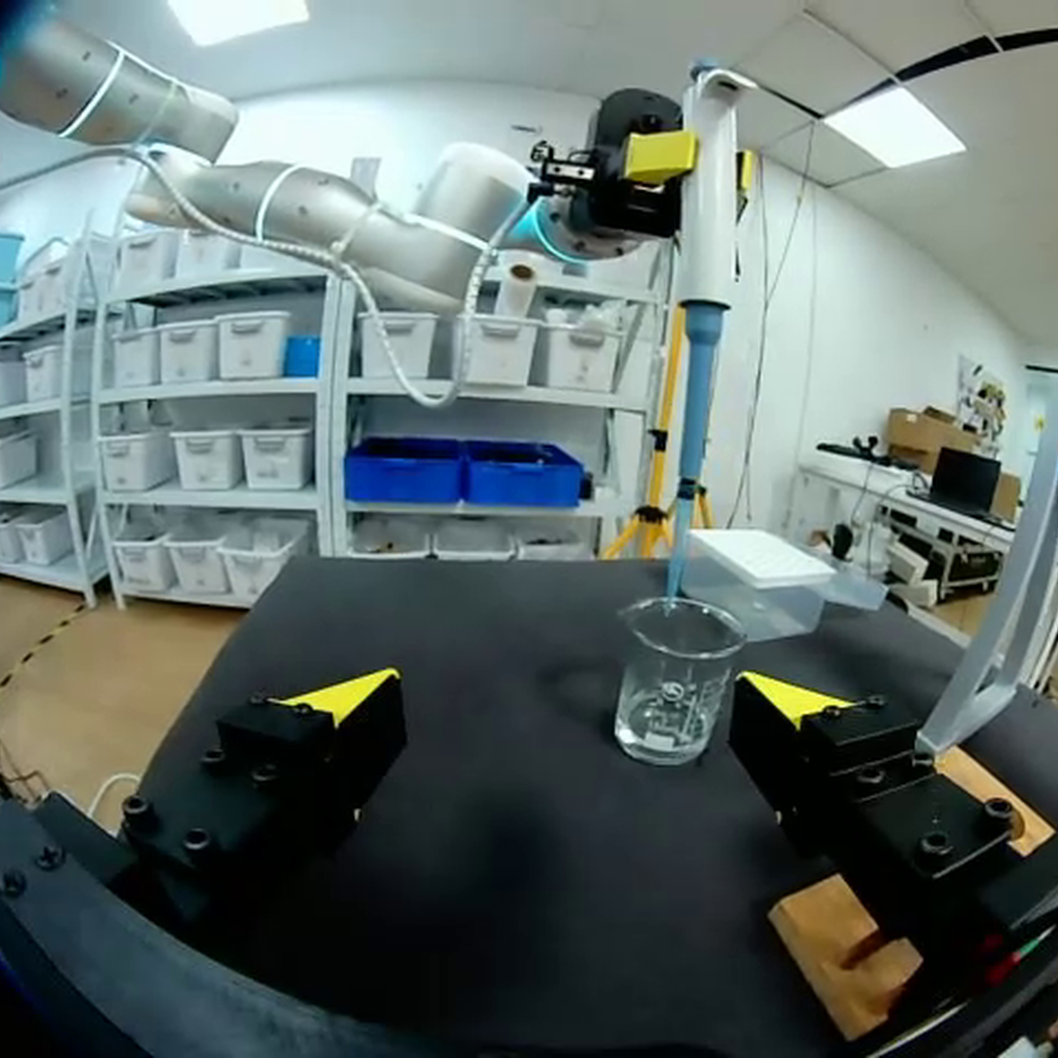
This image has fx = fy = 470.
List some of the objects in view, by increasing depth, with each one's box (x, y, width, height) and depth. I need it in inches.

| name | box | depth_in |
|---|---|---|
| clear glass beaker | [615, 597, 130, 168] | 8.5 |
| white storage bin | [216, 311, 75, 68] | 49.3 |
| white storage bin | [172, 430, 73, 62] | 53.8 |
| white storage bin | [165, 525, 62, 70] | 54.4 |
| white storage bin | [220, 518, 89, 82] | 56.0 |
| white storage bin | [465, 315, 75, 71] | 57.1 |
| white storage bin | [359, 313, 80, 66] | 57.4 |
| white storage bin | [240, 425, 73, 64] | 57.5 |
| blue plastic bin | [344, 439, 119, 66] | 58.5 |
| blue plastic bin | [465, 441, 119, 66] | 62.5 |
| yellow tripod | [602, 306, 112, 254] | 67.9 |
| white storage bin | [350, 516, 82, 44] | 72.1 |
| white storage bin | [434, 520, 80, 40] | 74.7 |

